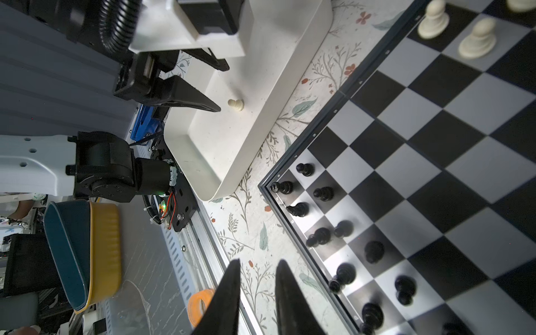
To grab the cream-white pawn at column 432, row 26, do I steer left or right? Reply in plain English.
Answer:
Compared with the jaws, the cream-white pawn at column 432, row 26 is off to the right.
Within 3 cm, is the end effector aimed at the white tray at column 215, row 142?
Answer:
no
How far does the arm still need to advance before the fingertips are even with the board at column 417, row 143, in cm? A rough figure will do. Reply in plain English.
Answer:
The remaining forward travel before the fingers are even with the board at column 417, row 143 is 6 cm.
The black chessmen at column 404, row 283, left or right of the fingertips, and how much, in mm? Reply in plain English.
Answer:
The lateral shift required before the jaws line up with the black chessmen at column 404, row 283 is 101 mm to the right.
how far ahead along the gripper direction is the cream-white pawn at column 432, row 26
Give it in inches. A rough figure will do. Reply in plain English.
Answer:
Projected onto the approach axis, the distance from the fingertips to the cream-white pawn at column 432, row 26 comes to 4 in.
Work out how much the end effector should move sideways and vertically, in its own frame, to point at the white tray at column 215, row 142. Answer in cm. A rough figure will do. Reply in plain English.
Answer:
To line the gripper up with the white tray at column 215, row 142 in its own frame, it should move 7 cm to the left and 2 cm down.
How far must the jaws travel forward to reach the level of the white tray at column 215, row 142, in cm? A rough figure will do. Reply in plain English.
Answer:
The remaining forward travel before the fingers are even with the white tray at column 215, row 142 is 23 cm.
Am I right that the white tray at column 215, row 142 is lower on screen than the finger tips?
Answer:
No.
